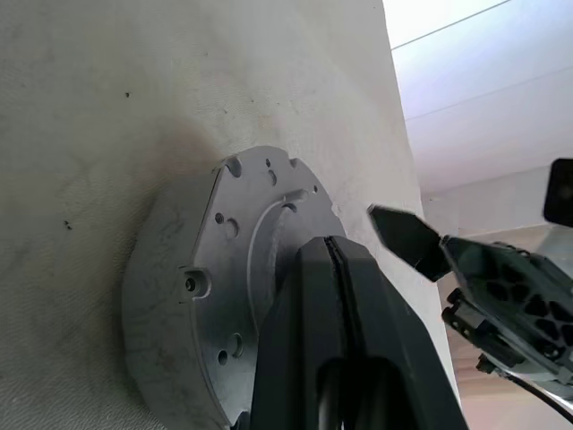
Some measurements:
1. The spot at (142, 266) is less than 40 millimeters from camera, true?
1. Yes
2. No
2
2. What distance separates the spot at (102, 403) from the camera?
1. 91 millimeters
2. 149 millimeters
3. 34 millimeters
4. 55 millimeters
1
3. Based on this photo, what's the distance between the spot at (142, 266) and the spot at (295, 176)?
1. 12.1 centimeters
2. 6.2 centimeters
2
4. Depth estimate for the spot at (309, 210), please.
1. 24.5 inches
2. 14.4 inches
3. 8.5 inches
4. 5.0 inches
4
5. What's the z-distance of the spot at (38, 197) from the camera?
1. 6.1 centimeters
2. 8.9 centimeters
2
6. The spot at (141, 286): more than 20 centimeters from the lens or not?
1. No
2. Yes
1
